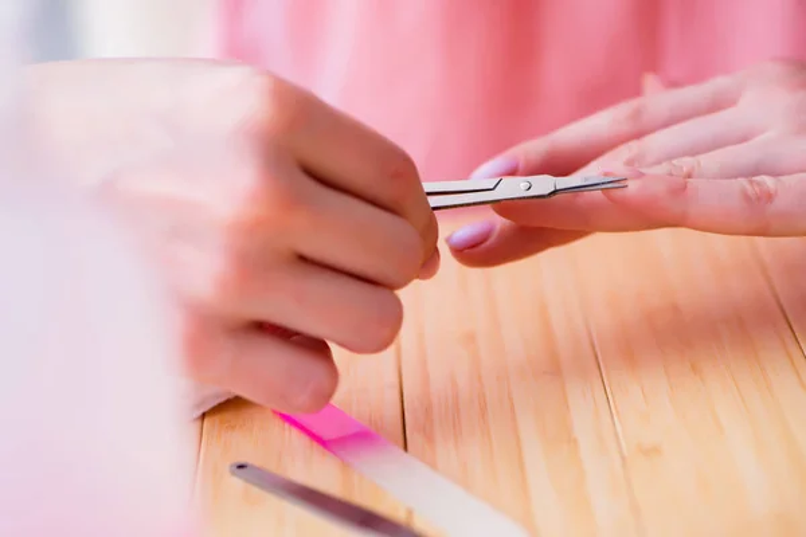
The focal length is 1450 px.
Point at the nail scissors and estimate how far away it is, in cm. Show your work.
Location: (512, 189)
Edges: (429, 195), (625, 179)
Span in pixels = sqrt((625 - 429)^2 + (195 - 179)^2) = 197 px
True span ≈ 4.8 cm
Distance from the camera = focal length * true span / span in pixels = 1450 * 4.8 / 197 = 35.3 cm
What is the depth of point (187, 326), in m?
0.32
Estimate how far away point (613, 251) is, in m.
0.41
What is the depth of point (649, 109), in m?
0.44
